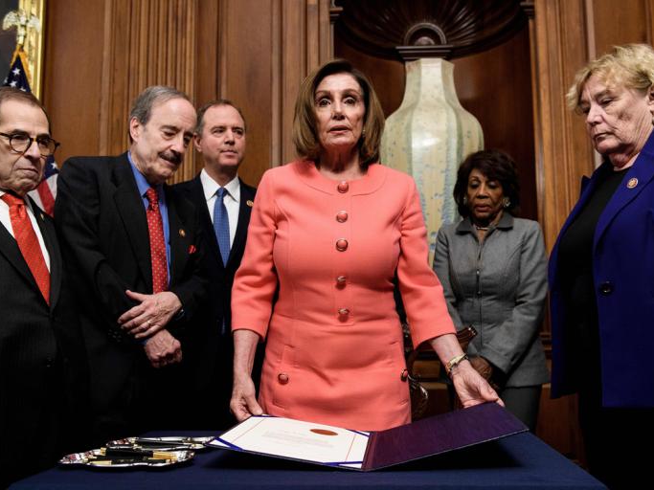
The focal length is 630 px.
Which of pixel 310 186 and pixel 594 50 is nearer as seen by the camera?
pixel 310 186

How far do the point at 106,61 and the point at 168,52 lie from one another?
375mm

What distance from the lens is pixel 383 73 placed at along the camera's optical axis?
15.2 ft

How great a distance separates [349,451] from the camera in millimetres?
1037

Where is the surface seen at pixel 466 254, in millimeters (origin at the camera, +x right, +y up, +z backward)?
(642, -42, -2903)

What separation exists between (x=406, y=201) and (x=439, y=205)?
2.34 meters

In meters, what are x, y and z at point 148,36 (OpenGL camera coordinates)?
(-1.07, 1.25, -3.81)

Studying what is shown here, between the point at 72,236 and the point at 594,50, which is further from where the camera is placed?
the point at 594,50

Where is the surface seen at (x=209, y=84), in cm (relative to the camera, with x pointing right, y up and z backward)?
(-72, 98, -387)

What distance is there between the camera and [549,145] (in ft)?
12.2

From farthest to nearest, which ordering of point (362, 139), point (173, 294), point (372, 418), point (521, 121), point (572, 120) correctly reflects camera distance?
point (521, 121), point (572, 120), point (173, 294), point (362, 139), point (372, 418)

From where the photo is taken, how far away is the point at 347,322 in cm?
151

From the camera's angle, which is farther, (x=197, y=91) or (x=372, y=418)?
(x=197, y=91)

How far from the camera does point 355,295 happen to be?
59.5 inches

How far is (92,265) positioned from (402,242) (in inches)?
39.6

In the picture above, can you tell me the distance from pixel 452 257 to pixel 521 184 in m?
1.61

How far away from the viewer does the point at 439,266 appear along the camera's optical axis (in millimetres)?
2976

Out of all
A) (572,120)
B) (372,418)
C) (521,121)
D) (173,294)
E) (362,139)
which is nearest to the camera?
(372,418)

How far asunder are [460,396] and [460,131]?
2804mm

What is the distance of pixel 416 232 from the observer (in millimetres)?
1592

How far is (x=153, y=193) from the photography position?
226 cm

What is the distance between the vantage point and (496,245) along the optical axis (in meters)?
2.88

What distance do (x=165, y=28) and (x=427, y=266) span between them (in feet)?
9.54
